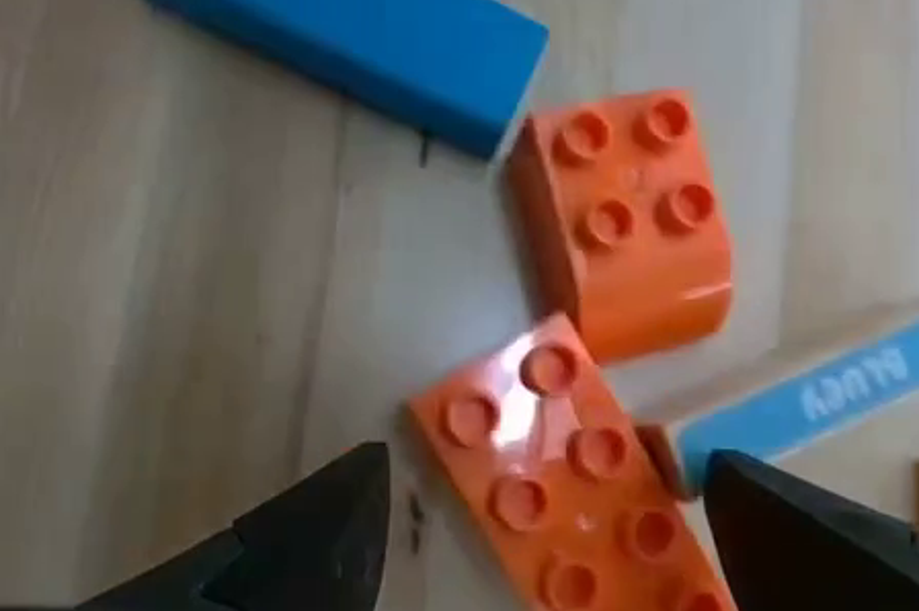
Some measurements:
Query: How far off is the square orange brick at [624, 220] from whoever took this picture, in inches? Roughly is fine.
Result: Approx. 5 in.
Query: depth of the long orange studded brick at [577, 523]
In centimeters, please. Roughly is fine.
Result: Approx. 11 cm.
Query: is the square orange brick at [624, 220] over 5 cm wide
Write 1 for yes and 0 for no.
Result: 0
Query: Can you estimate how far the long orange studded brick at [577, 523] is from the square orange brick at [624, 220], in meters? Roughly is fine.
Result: Approx. 0.05 m.
